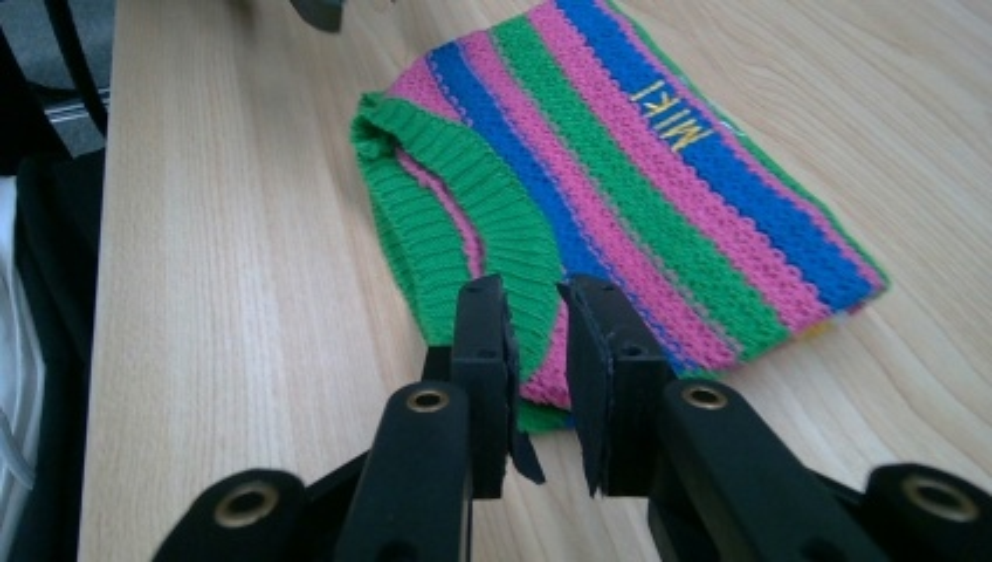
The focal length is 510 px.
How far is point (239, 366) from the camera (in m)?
0.156
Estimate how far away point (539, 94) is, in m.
0.196
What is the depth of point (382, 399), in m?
0.151
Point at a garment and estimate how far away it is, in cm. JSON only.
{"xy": [555, 167], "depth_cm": 17.7}
